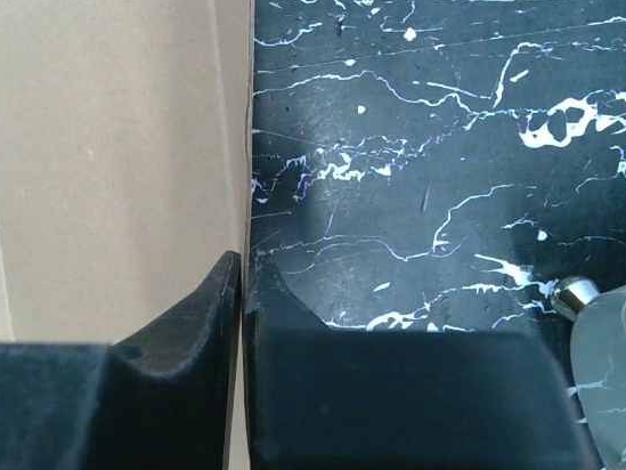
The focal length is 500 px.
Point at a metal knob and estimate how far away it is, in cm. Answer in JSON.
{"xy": [576, 290], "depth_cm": 26.3}
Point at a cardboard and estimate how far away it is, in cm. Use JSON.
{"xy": [18, 96], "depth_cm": 26.9}
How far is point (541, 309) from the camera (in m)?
0.285
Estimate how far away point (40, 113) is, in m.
0.269
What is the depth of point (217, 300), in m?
0.101
